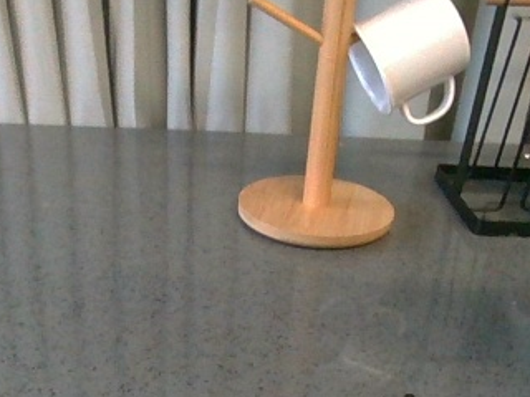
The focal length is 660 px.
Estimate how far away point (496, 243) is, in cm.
51.0
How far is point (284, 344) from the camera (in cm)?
37.8
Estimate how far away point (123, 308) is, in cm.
40.6
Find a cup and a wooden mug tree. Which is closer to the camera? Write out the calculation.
Cup: at (411, 50), depth ≈ 44.8 cm
Wooden mug tree: at (312, 209), depth ≈ 51.9 cm
Compare the depths: 44.8 < 51.9
Closer: cup
